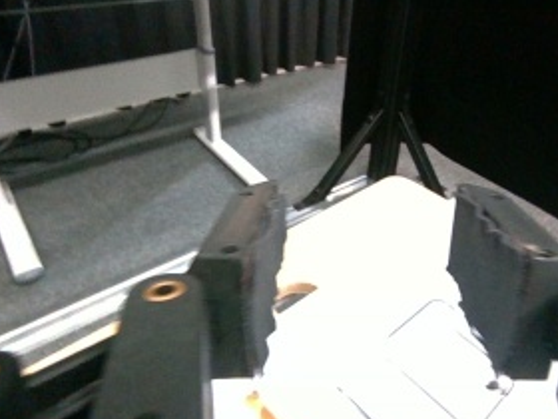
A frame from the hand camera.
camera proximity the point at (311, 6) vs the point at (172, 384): The point at (172, 384)
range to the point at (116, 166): 6 feet
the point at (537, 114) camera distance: 4 feet
